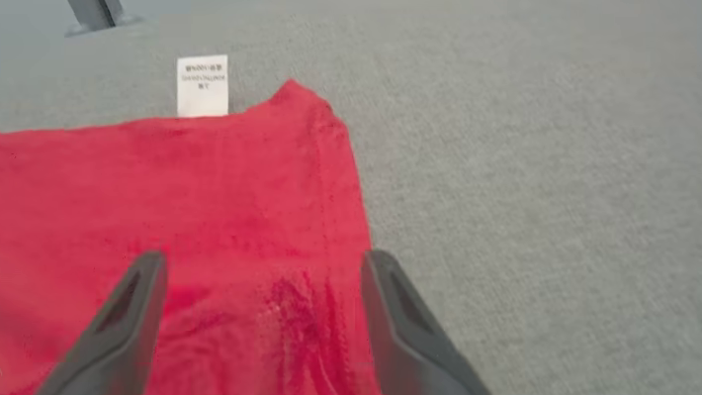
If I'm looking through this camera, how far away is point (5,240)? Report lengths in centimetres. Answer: Roughly 18.5 cm
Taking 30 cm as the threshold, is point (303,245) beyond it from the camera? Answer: No
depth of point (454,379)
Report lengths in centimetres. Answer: Roughly 7.6 cm
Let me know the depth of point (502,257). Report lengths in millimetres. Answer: Roughly 187 mm
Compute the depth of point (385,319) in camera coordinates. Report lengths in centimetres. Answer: Roughly 8.9 cm
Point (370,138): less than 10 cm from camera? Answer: No
